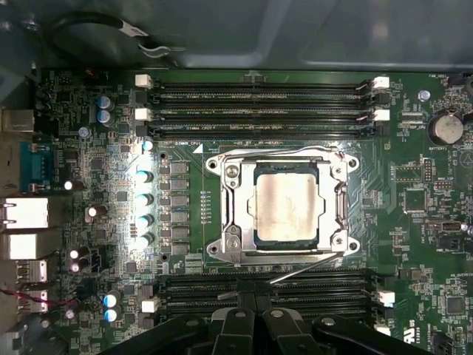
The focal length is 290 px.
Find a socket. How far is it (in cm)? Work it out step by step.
Location: (230, 211)
Opposite edges: (221, 207), (347, 203)
Size in pixels = √((347 − 221)² + (207 − 203)²) = 126 px
True size ≈ 8.3 cm
Distance = focal length × true size ÷ size in pixels = 290 × 8.3 ÷ 126 = 19.1 cm
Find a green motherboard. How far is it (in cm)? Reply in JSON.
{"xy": [185, 186], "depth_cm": 18.7}
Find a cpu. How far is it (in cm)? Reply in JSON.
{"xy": [287, 209], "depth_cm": 19.0}
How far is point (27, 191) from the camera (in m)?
0.178
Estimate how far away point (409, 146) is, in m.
0.203
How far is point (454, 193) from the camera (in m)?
0.205
